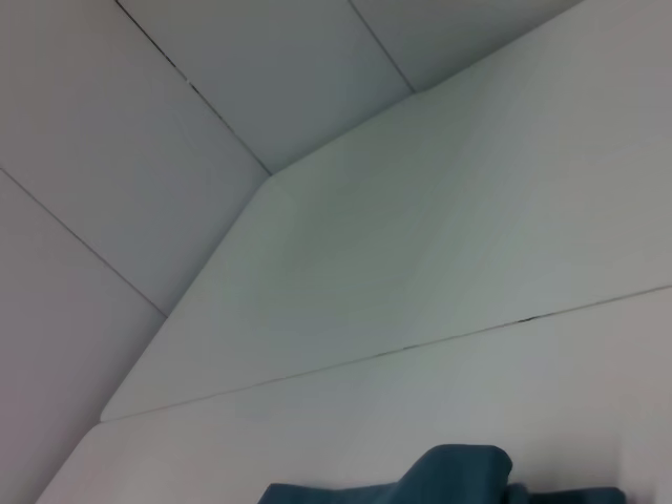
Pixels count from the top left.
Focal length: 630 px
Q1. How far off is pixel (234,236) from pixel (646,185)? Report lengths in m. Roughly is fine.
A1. Roughly 0.80 metres

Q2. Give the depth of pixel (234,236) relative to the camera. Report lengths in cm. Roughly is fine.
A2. Roughly 116 centimetres

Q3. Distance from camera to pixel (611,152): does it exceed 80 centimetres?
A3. No

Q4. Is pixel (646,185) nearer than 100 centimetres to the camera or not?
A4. Yes

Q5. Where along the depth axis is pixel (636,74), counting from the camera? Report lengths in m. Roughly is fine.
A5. Roughly 0.62 metres

